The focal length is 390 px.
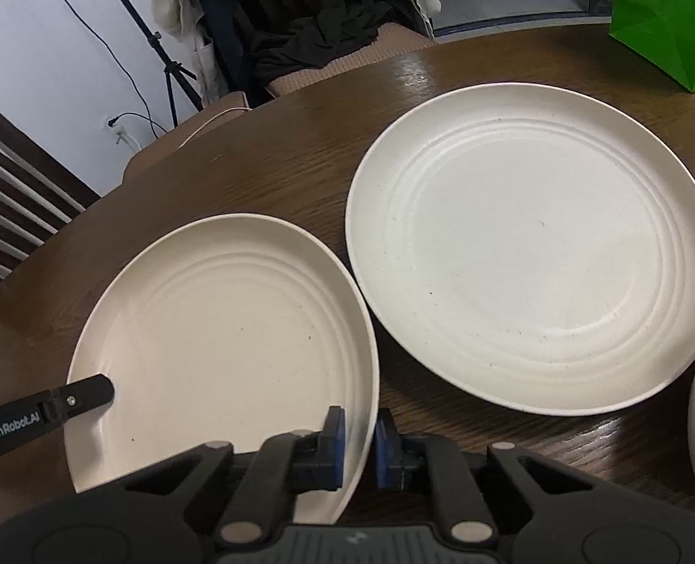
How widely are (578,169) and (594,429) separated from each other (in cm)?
14.4

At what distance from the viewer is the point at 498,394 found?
5.47 inches

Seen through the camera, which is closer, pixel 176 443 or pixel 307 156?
pixel 176 443

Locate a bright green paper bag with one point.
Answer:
(674,13)

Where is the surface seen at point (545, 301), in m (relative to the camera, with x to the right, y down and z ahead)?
(0.094, 0.008, 0.170)

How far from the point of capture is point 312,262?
0.648ft

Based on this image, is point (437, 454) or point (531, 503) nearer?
point (531, 503)

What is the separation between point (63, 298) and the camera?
0.286 meters

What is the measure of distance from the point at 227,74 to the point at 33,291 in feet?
2.612

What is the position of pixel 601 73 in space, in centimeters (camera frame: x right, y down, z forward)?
(20.7, -18.2, 24.3)

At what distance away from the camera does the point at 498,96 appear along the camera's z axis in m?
0.216

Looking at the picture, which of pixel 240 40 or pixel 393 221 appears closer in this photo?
pixel 393 221

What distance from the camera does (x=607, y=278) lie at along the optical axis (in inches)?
6.51

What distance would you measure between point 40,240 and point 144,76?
0.814 m

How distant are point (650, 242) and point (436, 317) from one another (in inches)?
5.08

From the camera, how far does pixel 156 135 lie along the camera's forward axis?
1.258 metres

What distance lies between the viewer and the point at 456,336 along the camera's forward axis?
0.555 ft

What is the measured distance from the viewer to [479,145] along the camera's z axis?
0.216 m
